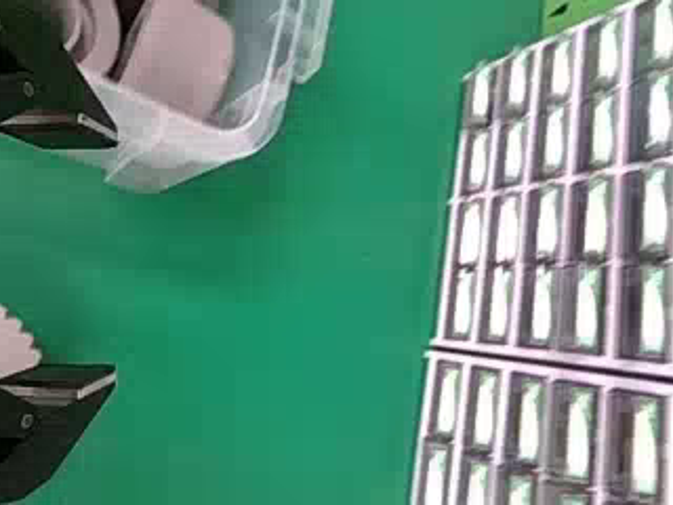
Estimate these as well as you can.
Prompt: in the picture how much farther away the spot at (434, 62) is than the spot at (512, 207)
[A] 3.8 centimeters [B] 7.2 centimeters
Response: B

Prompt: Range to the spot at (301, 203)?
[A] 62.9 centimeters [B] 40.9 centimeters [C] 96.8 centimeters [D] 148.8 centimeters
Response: B

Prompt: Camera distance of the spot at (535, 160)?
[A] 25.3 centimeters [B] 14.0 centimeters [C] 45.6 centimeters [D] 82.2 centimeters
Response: C

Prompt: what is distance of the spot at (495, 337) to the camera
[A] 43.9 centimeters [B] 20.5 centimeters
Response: A

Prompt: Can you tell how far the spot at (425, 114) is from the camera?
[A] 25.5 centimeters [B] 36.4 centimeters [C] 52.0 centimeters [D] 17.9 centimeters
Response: C

